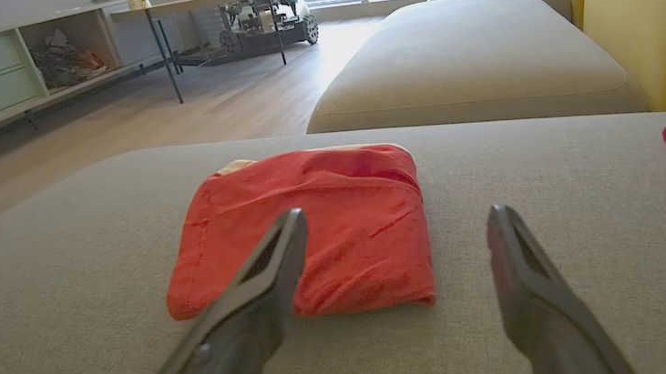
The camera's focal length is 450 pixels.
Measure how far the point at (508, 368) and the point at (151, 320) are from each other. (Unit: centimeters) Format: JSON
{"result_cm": 23.0}
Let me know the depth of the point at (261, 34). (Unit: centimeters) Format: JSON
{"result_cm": 313.5}
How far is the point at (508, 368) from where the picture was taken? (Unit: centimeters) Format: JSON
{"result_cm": 22.0}
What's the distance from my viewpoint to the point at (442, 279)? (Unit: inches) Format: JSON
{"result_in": 10.9}
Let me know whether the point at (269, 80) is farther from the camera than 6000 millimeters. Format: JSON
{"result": false}
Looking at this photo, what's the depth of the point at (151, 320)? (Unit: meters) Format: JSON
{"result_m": 0.315}
